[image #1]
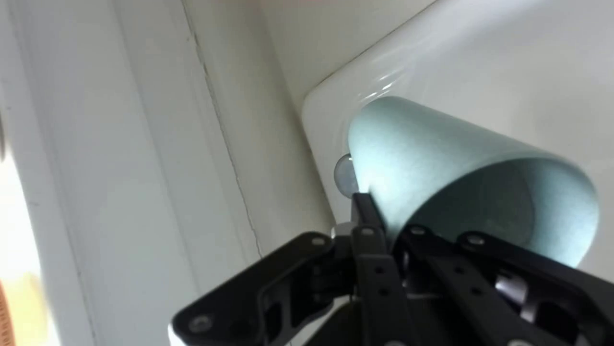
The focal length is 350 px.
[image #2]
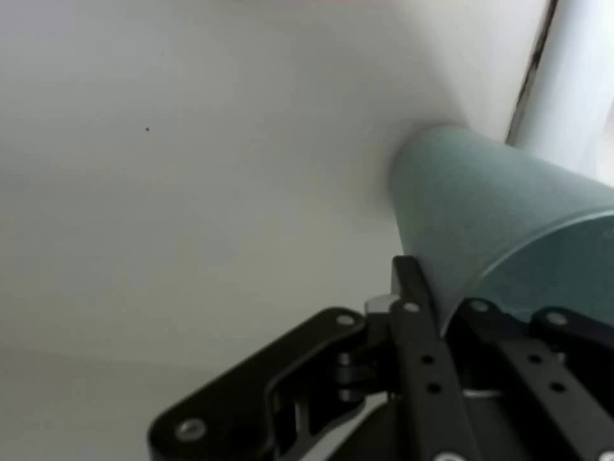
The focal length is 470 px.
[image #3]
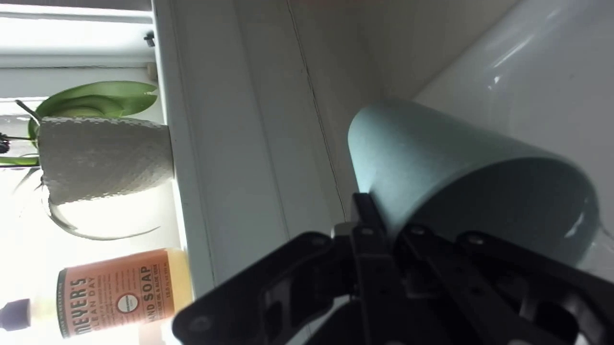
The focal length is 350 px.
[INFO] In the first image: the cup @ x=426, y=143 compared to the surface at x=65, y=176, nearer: The cup @ x=426, y=143.
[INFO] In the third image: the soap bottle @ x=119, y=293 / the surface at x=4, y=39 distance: 38.5 centimeters.
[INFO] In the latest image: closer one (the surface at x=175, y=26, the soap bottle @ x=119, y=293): The soap bottle @ x=119, y=293.
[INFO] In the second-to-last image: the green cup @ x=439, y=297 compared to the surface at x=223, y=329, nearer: The green cup @ x=439, y=297.
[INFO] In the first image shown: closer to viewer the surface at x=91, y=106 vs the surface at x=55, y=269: The surface at x=55, y=269.
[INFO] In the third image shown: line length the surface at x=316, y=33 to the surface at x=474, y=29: 20.5 centimeters.
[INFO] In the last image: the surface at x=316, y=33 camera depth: 45.4 centimeters.
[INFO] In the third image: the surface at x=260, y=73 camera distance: 43.0 centimeters.
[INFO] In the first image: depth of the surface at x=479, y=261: 11.4 centimeters.
